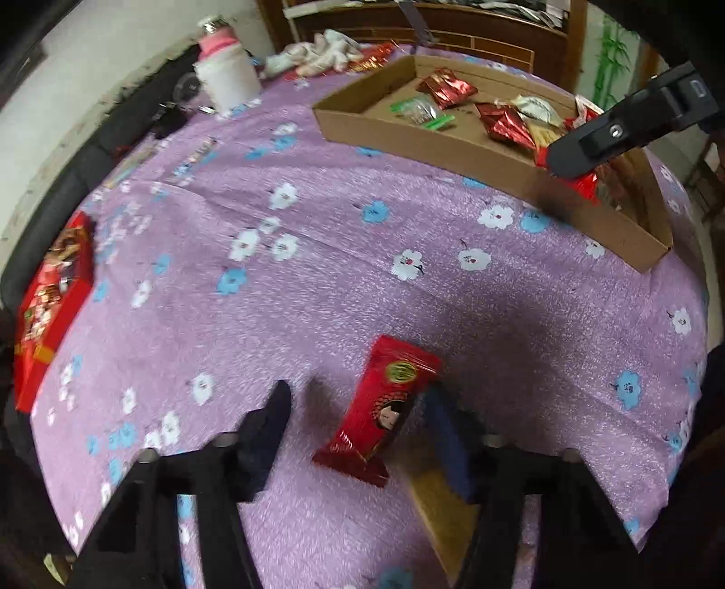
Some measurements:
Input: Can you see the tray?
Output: Yes
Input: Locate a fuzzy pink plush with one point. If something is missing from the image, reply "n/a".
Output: n/a
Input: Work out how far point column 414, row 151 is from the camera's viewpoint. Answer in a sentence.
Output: Relative to the camera, point column 414, row 151 sits at a depth of 7.3 inches.
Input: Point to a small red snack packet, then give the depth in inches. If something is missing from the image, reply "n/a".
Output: column 385, row 407, 4.2 inches
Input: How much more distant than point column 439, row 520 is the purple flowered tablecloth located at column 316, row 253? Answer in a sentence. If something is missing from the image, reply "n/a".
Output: Seen from the camera, the purple flowered tablecloth located at column 316, row 253 lies further off than point column 439, row 520 by about 3.0 inches.
